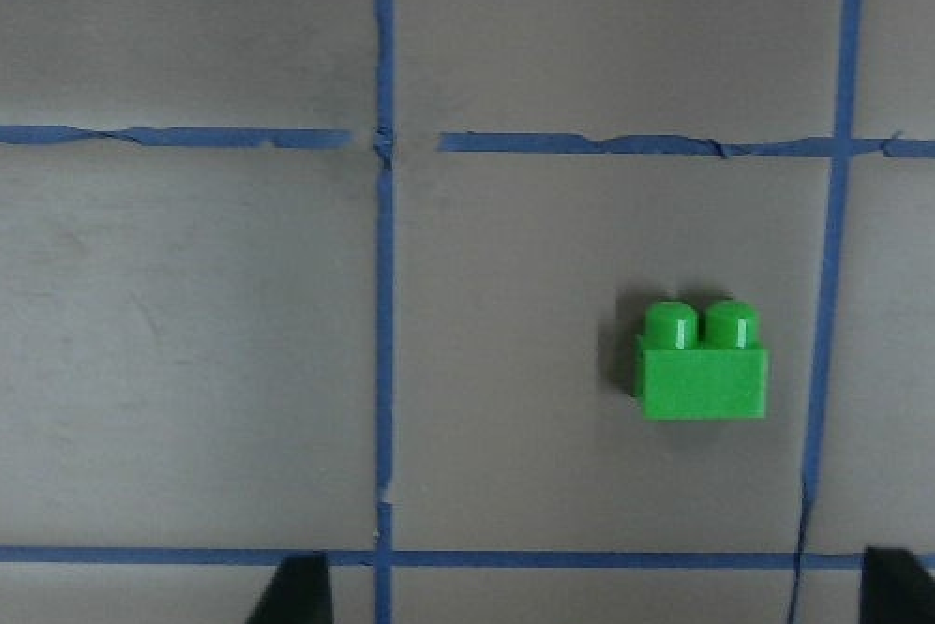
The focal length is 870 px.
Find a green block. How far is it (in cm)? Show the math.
Location: (692, 379)
Edges: (638, 359), (767, 359)
Size in the image = 767 - 638 = 129 px
Physical size ≈ 6.6 cm
Distance from the camera = focal length × physical size / size in the image = 870 × 6.6 / 129 = 44.5 cm
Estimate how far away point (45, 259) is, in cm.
46.5
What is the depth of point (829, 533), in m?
0.499
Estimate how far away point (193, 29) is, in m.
0.441
